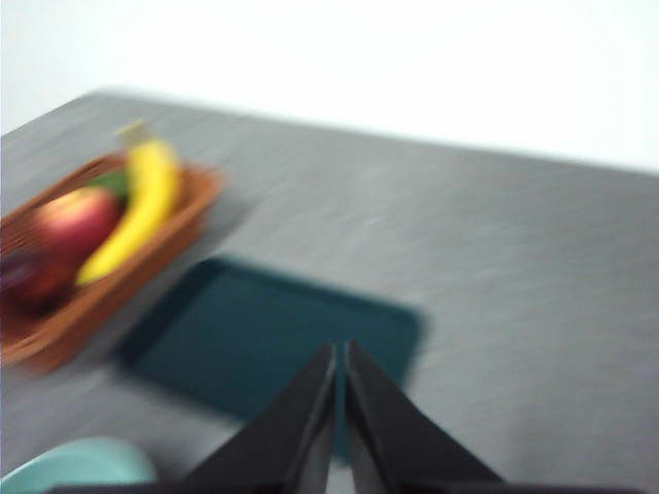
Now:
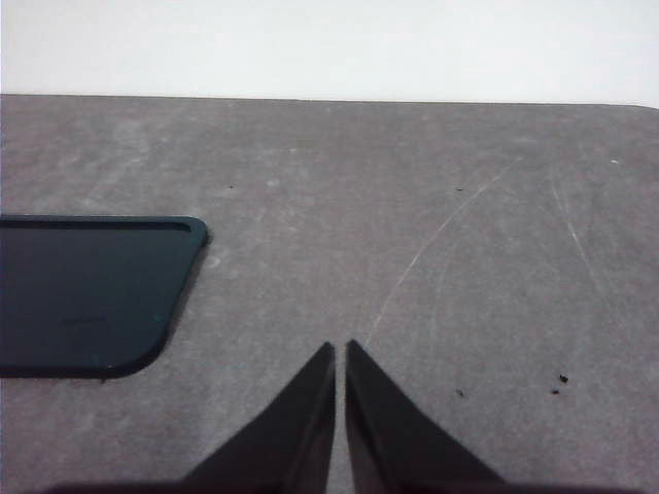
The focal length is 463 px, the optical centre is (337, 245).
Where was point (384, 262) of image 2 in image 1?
[588, 403]
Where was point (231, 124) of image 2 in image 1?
[452, 183]
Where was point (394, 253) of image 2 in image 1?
[600, 394]
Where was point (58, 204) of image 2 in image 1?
[314, 264]
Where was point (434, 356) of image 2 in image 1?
out of view
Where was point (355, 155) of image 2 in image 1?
[574, 247]
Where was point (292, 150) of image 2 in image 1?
[509, 229]
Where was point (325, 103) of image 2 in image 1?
[550, 162]
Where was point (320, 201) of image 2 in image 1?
[532, 305]
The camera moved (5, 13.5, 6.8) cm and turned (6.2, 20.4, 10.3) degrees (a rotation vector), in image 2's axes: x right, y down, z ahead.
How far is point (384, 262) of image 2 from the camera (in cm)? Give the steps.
In image 1: (588, 403)
Lens distortion: small
Corrected for the turn = (588, 403) rotated by (-6.2, -20.4, -10.3) degrees = (434, 408)
Shift in y = 408 − 262 = 146 px
Pixels from centre = 408 − 245 = 163 px
Depth = (focal length × move down − pixels from centre × move ahead) / shift = (463 × 13.5 − 163 × 6.8) / 146 = (6250.5 − 1108.4) / 146 = 5142.1 / 146 = 35.2 cm
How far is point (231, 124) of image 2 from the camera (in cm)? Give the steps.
In image 1: (452, 183)
Lens distortion: small
Corrected for the turn = (452, 183) rotated by (-6.2, -20.4, -10.3) degrees = (277, 230)
Shift in y = 230 − 124 = 106 px
Pixels from centre = 230 − 245 = -15 px
Depth = (focal length × move down − pixels from centre × move ahead) / shift = (463 × 13.5 − (-15) × 6.8) / 106 = (6250.5 − (-102)) / 106 = 6352.5 / 106 = 59.9 cm
